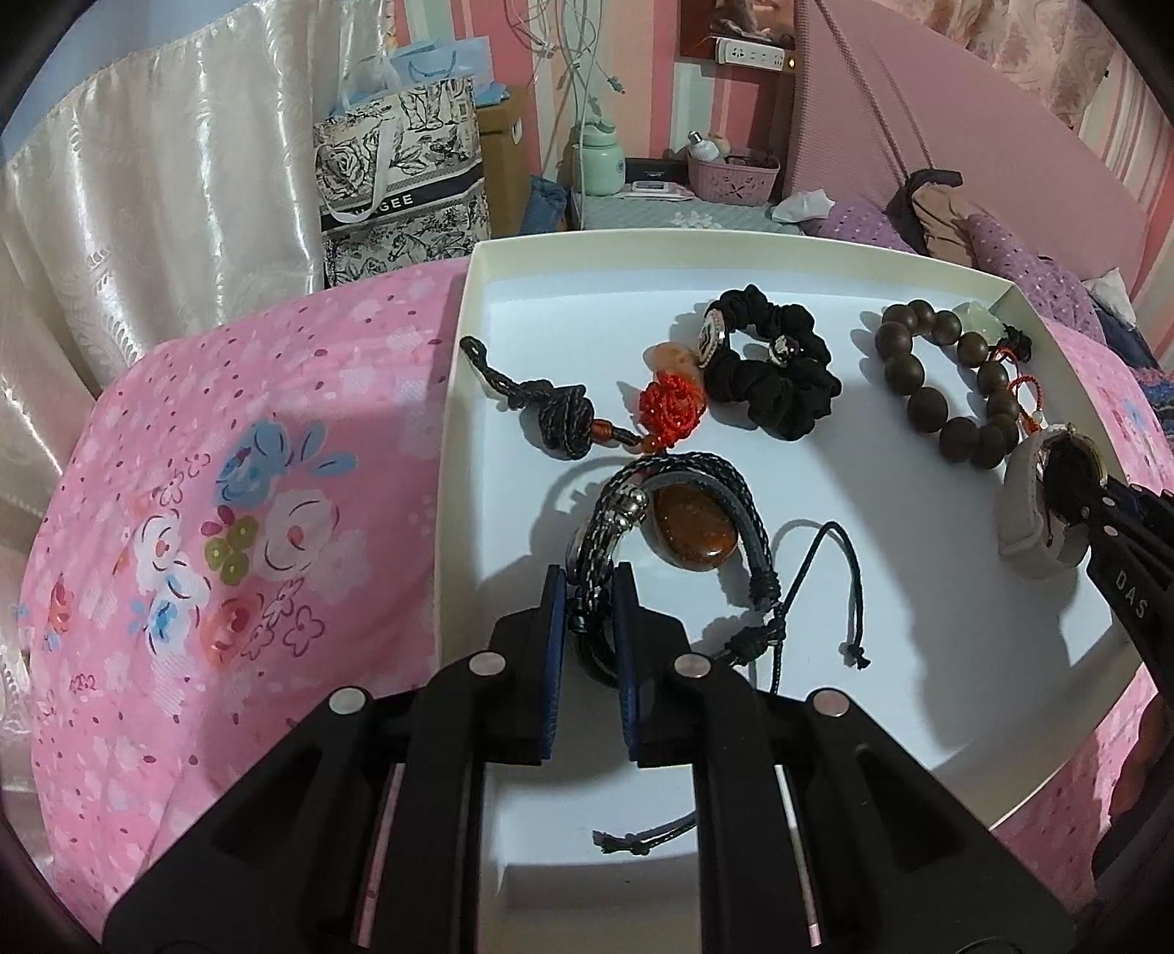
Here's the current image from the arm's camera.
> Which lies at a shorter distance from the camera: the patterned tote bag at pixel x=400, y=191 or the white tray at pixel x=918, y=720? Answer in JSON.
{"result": "white tray"}
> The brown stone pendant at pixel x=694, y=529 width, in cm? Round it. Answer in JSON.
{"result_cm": 3}
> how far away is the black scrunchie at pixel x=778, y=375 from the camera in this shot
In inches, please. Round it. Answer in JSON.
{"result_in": 6}
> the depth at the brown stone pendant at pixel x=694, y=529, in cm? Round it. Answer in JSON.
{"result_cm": 13}
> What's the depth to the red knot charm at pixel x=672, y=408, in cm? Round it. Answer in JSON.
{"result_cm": 15}
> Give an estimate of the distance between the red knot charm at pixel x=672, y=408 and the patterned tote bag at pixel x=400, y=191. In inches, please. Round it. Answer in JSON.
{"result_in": 22}
